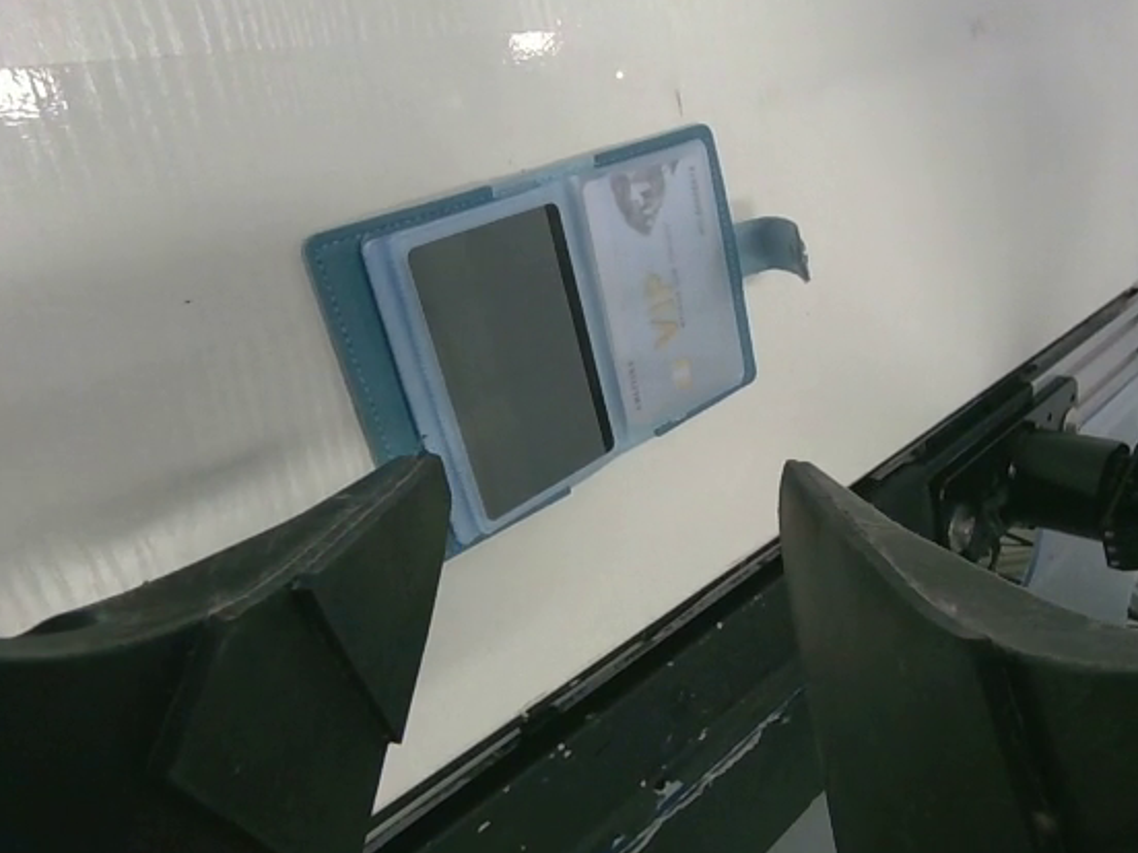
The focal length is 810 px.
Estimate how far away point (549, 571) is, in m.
0.276
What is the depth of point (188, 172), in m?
0.188
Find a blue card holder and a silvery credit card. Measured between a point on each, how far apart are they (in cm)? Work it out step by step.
Blue card holder: pixel (660, 258), depth ~ 28.3 cm
Silvery credit card: pixel (652, 209), depth ~ 27.9 cm
Difference across the image ~ 1.7 cm
Depth difference = 28.3 - 27.9 = 0.4 cm
Total distance = sqrt(difference across the image**2 + depth difference**2) = sqrt(1.7**2 + 0.4**2) = 1.7 cm
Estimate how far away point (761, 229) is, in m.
0.318
